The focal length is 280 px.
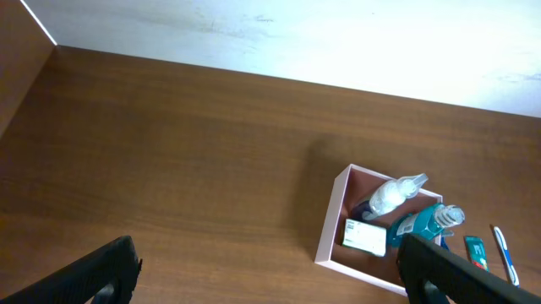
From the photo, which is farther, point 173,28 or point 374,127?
point 374,127

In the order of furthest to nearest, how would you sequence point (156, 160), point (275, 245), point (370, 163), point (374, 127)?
point (374, 127), point (370, 163), point (156, 160), point (275, 245)

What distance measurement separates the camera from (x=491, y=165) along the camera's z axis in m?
0.694

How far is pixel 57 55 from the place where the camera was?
0.689 m

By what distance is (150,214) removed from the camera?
55.0cm

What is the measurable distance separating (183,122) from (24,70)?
14.85 inches

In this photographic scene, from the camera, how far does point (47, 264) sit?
49.3 cm

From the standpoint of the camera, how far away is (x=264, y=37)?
2.045 ft

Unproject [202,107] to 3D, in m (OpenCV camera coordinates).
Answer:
(-0.170, -0.110, 0.670)

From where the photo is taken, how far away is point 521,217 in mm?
640

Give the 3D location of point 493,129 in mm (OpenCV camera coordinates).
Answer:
(605, -63, 743)

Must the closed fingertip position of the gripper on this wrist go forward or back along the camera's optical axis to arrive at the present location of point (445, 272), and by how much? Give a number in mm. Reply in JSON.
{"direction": "back", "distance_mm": 24}

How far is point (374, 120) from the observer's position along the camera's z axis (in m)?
0.711

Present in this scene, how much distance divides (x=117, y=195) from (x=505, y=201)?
2.899 ft

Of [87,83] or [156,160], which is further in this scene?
[87,83]

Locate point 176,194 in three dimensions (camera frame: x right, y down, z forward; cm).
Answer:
(-20.1, 8.8, 57.3)

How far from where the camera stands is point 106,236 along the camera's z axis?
1.719 feet

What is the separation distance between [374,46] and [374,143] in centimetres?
22.6

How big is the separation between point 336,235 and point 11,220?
0.633 meters

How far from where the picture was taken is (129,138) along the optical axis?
0.614 metres

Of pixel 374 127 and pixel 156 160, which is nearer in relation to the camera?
pixel 156 160

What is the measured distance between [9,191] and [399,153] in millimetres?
850

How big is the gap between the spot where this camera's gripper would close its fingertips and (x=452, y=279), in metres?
0.054

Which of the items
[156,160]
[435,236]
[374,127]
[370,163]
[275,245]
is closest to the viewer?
[435,236]

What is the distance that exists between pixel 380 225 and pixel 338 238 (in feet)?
0.335

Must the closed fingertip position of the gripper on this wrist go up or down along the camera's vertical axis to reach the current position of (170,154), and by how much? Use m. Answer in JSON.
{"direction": "up", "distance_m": 0.031}

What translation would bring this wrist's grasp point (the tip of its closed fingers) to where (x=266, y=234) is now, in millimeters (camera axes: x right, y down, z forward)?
(-10, 133, 464)
